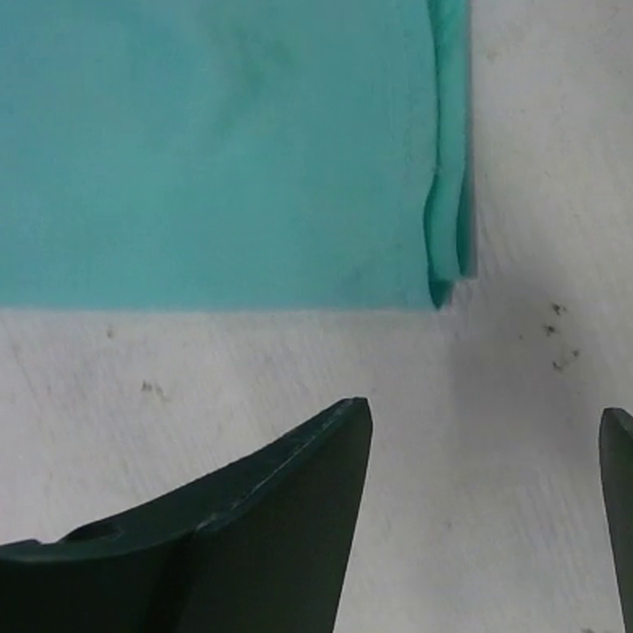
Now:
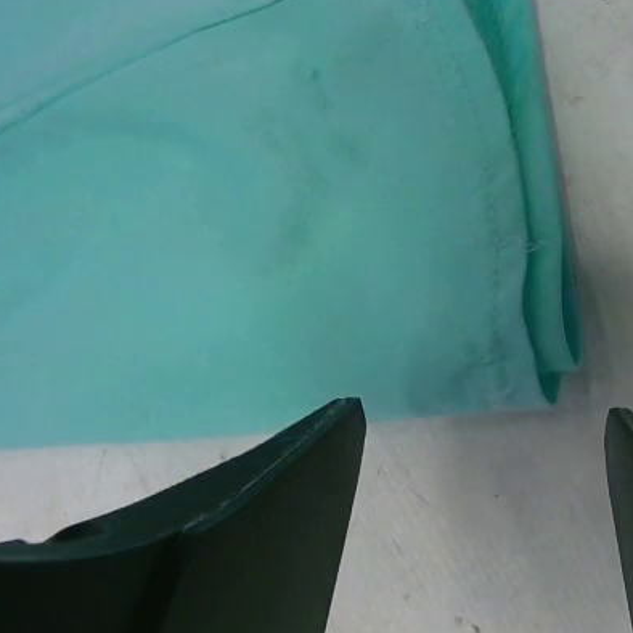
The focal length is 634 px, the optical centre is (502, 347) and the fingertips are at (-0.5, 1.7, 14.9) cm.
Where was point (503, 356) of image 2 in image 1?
[400, 262]
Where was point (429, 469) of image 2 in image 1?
[315, 361]
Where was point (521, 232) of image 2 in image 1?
[431, 156]
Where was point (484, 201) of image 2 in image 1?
[402, 124]
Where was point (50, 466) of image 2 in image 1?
out of view
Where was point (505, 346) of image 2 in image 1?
[402, 253]
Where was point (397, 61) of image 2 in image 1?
out of view
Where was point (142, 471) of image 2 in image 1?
[14, 339]
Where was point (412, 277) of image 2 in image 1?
[325, 180]
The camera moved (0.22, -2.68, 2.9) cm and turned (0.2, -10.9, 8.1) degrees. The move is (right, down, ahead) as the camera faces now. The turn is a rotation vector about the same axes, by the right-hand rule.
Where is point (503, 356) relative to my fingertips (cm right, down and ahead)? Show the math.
Same point in image 1: (400, 262)
Lens distortion: small
With the camera's turn undone = (400, 262) rotated by (-0.2, 10.9, -8.1) degrees = (510, 272)
Disparity in y = 272 − 356 = -84 px
Pixels from centre = 272 − 347 = -75 px
Depth = (focal length × move down − pixels from centre × move ahead) ÷ disparity = (634 × (-2.68) − (-75) × 2.9) ÷ (-84) = (-1699.12 − (-217.5)) ÷ (-84) = -1481.62 ÷ (-84) = 17.6 cm
Right of the camera = (x − centre x) × depth ÷ focal length = (503 − 502) × 17.6 ÷ 634 = 0.0 cm
Down from the camera = (y − centre y) × depth ÷ focal length = (356 − 347) × 17.6 ÷ 634 = 0.2 cm
From the fingertips = (right, down, depth) − fingertips = (0.0, 0.2, 17.6) − (-0.5, 1.7, 14.9) = (0.5, -1.5, 2.7) cm
Is that point where the fingertips would close? no
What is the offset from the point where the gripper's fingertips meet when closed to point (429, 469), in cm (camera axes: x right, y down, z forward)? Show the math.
Same point in image 1: (315, 361)
Lens distortion: small
With the camera's turn undone = (315, 361) rotated by (-0.2, 10.9, -8.1) degrees = (444, 380)
Disparity in y = 380 − 469 = -89 px
Pixels from centre = 380 − 347 = 33 px
Depth = (focal length × move down − pixels from centre × move ahead) ÷ disparity = (634 × (-2.68) − 33 × 2.9) ÷ (-89) = (-1699.12 − 95.7) ÷ (-89) = -1794.82 ÷ (-89) = 20.2 cm
Right of the camera = (x − centre x) × depth ÷ focal length = (429 − 502) × 20.2 ÷ 634 = -2.3 cm
Down from the camera = (y − centre y) × depth ÷ focal length = (469 − 347) × 20.2 ÷ 634 = 3.9 cm
From the fingertips = (right, down, depth) − fingertips = (-2.3, 3.9, 20.2) − (-0.5, 1.7, 14.9) = (-1.8, 2.2, 5.3) cm
Is that point where the fingertips would close? no
